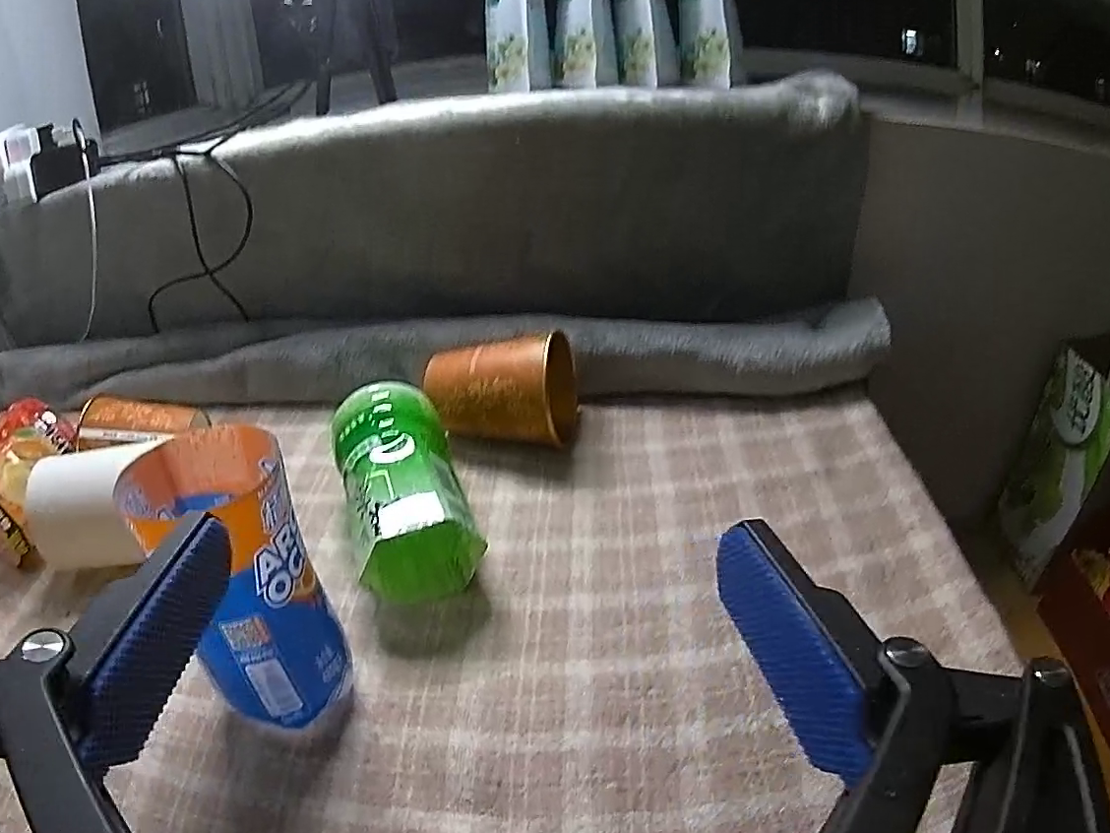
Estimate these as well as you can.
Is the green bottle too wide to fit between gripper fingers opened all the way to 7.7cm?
no
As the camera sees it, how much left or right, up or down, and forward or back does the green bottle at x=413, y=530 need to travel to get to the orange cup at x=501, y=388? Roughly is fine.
right: 4cm / up: 6cm / forward: 9cm
